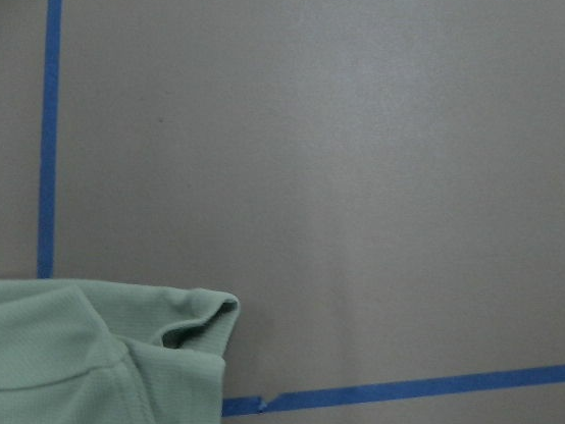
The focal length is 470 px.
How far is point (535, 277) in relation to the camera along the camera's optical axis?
0.967 ft

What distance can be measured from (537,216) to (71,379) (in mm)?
307

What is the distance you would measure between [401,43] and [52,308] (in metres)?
0.291

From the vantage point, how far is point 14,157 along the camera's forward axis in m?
0.316

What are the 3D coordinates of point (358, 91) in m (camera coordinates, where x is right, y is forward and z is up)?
(0.053, 0.325, 0.084)

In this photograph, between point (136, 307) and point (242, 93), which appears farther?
point (242, 93)

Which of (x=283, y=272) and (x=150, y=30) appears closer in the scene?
(x=283, y=272)

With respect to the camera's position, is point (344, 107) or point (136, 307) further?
point (344, 107)

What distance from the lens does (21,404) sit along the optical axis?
0.906 ft

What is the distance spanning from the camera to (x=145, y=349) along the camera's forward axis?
0.282 m

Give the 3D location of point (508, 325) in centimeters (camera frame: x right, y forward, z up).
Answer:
(14.0, 28.8, -7.1)

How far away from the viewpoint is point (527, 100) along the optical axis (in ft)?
1.067

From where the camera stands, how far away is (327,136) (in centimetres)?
31.7

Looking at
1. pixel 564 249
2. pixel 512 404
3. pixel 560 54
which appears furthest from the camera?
pixel 560 54

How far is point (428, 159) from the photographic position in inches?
12.36

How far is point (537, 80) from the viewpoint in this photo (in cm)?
32.9

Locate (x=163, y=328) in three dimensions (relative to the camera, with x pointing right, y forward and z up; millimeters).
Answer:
(-71, 286, -70)

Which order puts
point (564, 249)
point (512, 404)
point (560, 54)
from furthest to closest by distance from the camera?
point (560, 54) → point (564, 249) → point (512, 404)

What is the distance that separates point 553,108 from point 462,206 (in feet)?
0.331

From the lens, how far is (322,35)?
33.6 cm

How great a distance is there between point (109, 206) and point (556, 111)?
1.017 ft

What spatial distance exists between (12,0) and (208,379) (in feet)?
0.985

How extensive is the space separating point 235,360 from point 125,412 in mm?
66
